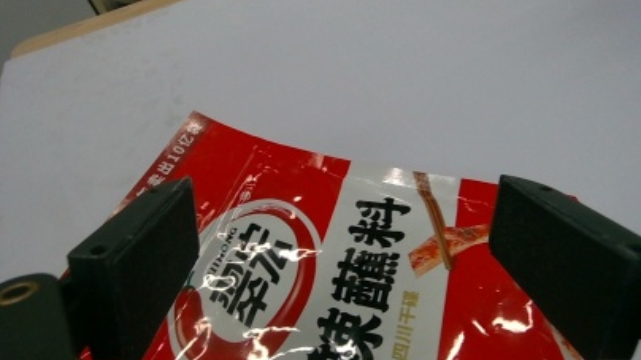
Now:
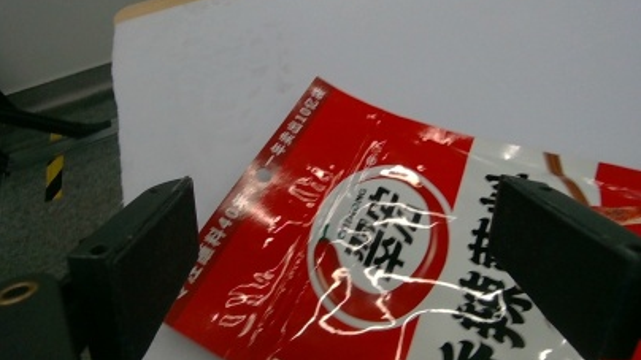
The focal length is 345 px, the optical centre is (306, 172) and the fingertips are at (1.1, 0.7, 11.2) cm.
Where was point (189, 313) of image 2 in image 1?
out of view
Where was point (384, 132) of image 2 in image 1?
[262, 163]
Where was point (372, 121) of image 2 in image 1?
[250, 153]
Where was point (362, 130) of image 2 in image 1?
[239, 164]
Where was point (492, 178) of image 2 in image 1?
[362, 204]
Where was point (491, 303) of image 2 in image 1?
[345, 342]
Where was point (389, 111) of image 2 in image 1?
[269, 140]
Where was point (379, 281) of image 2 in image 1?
[242, 327]
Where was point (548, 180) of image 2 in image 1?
[415, 201]
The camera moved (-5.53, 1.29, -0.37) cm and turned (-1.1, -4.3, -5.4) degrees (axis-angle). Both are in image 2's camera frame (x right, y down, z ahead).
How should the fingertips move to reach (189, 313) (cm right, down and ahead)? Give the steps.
Match in image 1: out of view, so can't triangulate
Estimated depth ≈ 14.5 cm
Right of the camera = (x − centre x) × depth / focal length = (189 − 306) × 14.5 / 345 = -4.9 cm
Down from the camera = (y − centre y) × depth / focal length = (313 − 172) × 14.5 / 345 = 5.9 cm
From the fingertips = (right, down, depth) − fingertips = (-4.9, 5.9, 14.5) − (1.1, 0.7, 11.2) = (-6.0, 5.2, 3.3) cm
Between the fingers? no
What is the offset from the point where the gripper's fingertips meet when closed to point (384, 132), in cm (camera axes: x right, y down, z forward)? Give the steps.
Match in image 1: (262, 163)
Lens distortion: small
Corrected for the turn = (262, 163) rotated by (1.1, 4.3, 5.4) degrees = (289, 154)
Disparity in x = 289 − 384 = -95 px
Pixels from centre = 289 − 306 = -17 px
Depth = (focal length × move right − pixels from centre × move ahead) / disparity = (345 × (-5.53) − (-17) × (-0.37)) / (-95) = (-1907.85 − 6.29) / (-95) = -1914.14 / (-95) = 20.1 cm
Right of the camera = (x − centre x) × depth / focal length = (384 − 306) × 20.1 / 345 = 4.5 cm
Down from the camera = (y − centre y) × depth / focal length = (132 − 172) × 20.1 / 345 = -2.3 cm
From the fingertips = (right, down, depth) − fingertips = (4.5, -2.3, 20.1) − (1.1, 0.7, 11.2) = (3.4, -3.0, 8.9) cm
Between the fingers? no
